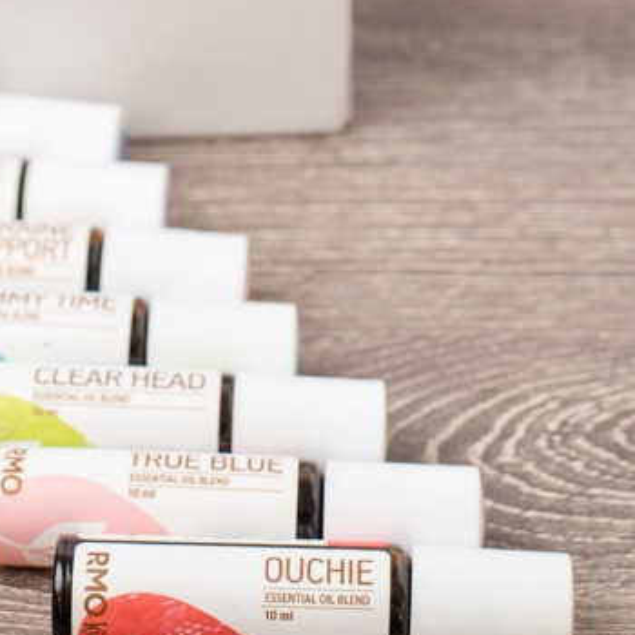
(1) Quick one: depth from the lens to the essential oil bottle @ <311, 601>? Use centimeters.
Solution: 48.4 centimeters.
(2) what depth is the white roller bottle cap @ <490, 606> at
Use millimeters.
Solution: 485 millimeters.
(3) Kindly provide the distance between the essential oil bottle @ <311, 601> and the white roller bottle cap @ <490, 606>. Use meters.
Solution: 0.030 meters.
